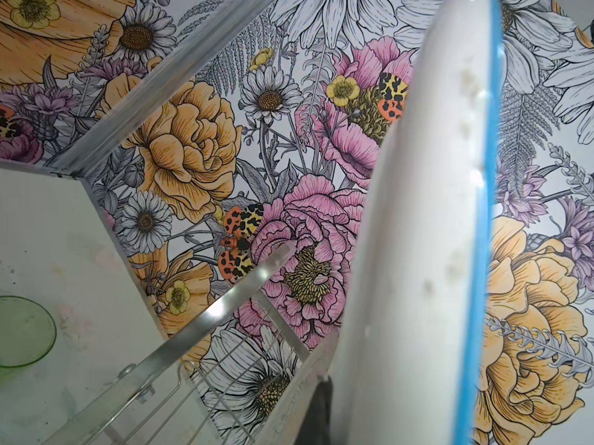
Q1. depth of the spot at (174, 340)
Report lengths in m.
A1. It's roughly 0.209 metres from the lens.

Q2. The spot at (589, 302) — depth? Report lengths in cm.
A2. 46.5 centimetres.

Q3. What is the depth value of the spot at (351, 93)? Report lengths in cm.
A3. Roughly 62.6 centimetres from the viewpoint.

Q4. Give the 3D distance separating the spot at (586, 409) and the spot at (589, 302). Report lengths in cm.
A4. Around 15.7 centimetres.

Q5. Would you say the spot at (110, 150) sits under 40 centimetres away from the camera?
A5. No

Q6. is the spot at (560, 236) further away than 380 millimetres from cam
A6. Yes

